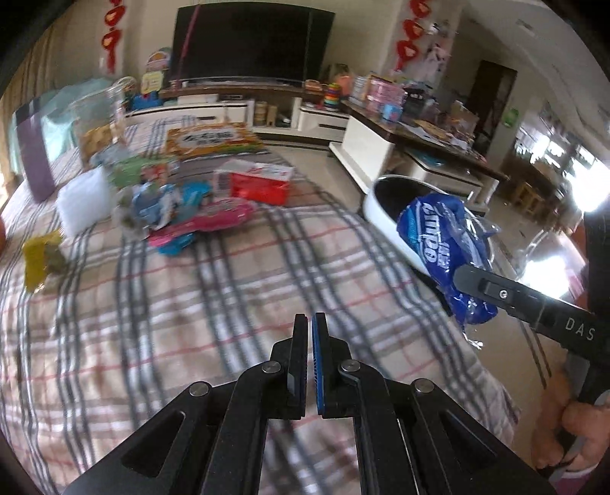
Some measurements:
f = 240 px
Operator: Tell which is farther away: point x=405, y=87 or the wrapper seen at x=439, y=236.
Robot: Point x=405, y=87 is further.
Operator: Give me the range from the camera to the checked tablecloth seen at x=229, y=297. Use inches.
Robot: It's about 6.9 in away.
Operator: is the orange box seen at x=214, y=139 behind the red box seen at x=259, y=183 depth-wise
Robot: yes
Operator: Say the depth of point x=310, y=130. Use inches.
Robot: Roughly 63.4 in from the viewpoint.
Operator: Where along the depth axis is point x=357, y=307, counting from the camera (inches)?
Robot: Around 7.5 in.
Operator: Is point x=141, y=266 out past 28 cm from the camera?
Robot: no
